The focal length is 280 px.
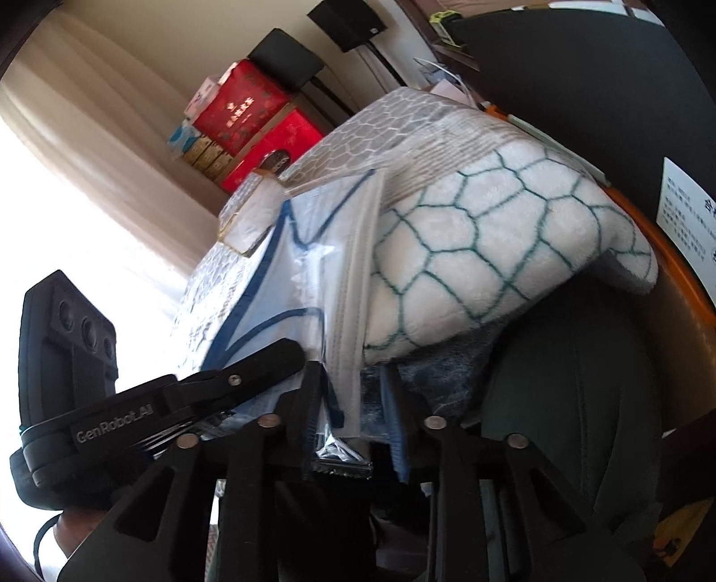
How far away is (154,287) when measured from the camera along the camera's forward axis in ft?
1.957

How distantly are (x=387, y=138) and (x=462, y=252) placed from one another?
188mm

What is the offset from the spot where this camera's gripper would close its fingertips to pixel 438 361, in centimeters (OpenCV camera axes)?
(4.2, -0.5, 0.1)

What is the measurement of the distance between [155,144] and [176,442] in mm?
1010

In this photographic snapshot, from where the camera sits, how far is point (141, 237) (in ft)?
1.702

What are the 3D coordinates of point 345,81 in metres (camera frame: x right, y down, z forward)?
(-0.022, -0.854, 0.846)

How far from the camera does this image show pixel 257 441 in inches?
2.60

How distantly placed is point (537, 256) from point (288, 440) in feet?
0.368

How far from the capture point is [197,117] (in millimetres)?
646

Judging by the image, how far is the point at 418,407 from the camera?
86 millimetres

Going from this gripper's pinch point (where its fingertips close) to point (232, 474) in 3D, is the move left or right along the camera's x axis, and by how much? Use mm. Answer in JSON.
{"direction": "left", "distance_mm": 30}

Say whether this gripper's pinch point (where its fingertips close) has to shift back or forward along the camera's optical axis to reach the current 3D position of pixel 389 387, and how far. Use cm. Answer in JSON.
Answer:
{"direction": "back", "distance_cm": 3.0}

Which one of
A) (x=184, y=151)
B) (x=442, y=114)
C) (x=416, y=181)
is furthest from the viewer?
(x=184, y=151)

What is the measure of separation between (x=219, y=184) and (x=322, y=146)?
633 mm

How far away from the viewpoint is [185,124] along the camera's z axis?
66.4 cm

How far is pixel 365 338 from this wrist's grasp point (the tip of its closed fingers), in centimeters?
1.8

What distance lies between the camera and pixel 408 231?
0.486 feet

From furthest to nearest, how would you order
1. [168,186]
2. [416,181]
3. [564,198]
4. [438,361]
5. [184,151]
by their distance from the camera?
[184,151] > [168,186] > [416,181] > [438,361] > [564,198]

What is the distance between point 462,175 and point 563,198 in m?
0.067

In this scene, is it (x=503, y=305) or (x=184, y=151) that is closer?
(x=503, y=305)

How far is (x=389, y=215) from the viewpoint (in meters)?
0.169

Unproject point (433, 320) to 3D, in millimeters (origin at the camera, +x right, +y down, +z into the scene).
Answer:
(35, 9, 113)

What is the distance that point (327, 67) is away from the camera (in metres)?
0.798

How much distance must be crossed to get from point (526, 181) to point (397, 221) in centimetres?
8.0

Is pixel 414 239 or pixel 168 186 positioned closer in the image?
pixel 414 239

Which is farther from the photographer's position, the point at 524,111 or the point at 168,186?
the point at 168,186

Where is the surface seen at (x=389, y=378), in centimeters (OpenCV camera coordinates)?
(1.5, 3.2, 10.4)
